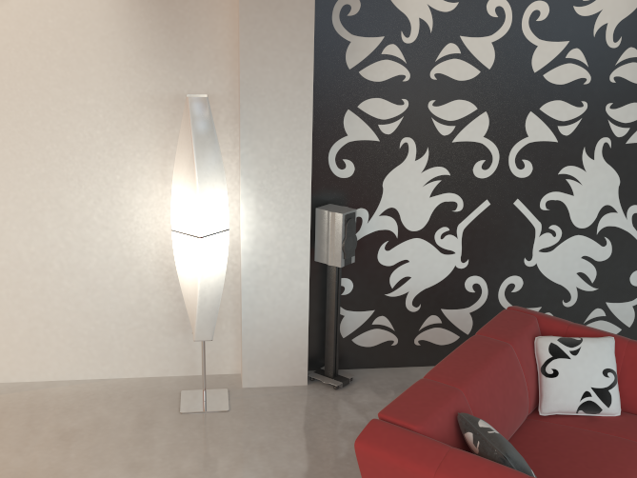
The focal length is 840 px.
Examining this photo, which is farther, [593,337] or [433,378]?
[593,337]

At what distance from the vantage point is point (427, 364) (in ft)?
18.0

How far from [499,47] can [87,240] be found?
265 cm

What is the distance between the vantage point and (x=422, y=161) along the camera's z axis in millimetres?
5082

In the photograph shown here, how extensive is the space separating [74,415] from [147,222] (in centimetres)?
118

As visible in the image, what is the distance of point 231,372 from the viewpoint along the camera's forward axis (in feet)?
17.5

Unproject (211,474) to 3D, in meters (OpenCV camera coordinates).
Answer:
(-0.54, 1.18, 4.21)

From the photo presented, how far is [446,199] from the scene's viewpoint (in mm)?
5170

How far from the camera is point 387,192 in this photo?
511 centimetres

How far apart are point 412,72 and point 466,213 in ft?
3.06

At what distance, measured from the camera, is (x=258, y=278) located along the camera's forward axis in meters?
4.95

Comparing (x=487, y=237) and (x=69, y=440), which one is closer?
(x=69, y=440)

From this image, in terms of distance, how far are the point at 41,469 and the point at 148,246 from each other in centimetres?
142

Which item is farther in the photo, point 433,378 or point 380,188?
point 380,188

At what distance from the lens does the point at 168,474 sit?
4203 millimetres

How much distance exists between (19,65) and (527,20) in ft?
9.37

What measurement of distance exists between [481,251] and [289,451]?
5.89 ft

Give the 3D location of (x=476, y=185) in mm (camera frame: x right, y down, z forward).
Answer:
(968, -328, 5170)

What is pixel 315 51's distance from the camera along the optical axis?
190 inches

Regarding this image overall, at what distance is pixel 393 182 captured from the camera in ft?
16.7

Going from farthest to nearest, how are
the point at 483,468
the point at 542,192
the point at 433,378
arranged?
the point at 542,192
the point at 433,378
the point at 483,468

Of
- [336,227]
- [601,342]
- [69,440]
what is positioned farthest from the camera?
[336,227]

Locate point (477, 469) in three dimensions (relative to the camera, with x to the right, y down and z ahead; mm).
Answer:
(578, 839, 3026)
